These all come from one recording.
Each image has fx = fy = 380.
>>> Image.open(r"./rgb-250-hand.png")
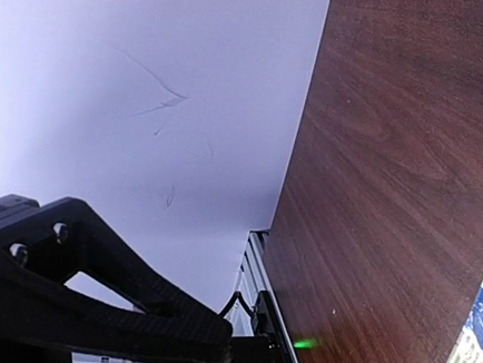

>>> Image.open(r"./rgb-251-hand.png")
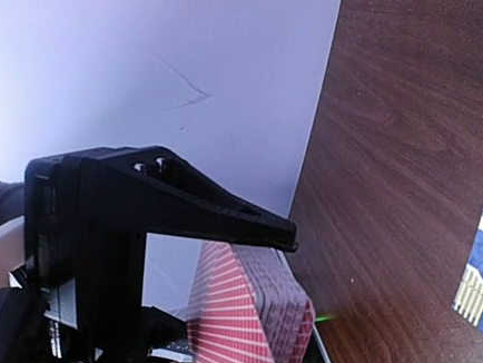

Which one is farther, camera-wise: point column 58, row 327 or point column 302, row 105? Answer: point column 302, row 105
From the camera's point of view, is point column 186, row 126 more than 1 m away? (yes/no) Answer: no
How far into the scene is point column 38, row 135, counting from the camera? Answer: 0.517 m
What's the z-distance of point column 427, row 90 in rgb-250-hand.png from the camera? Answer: 0.243 m
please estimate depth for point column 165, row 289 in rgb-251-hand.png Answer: 0.681 m
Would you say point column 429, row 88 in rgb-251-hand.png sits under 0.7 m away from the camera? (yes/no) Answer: yes
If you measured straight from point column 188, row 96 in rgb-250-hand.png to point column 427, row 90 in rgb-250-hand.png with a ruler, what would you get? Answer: 0.320 m
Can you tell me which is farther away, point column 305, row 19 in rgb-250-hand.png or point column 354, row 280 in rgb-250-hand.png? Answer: point column 305, row 19 in rgb-250-hand.png
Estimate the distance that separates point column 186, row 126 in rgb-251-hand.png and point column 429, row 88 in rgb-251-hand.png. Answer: 0.359 m
